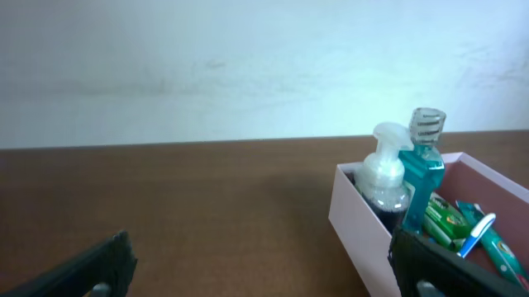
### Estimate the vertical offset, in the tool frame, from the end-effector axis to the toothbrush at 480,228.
down: 15.0 centimeters

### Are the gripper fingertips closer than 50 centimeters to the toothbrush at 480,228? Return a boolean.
true

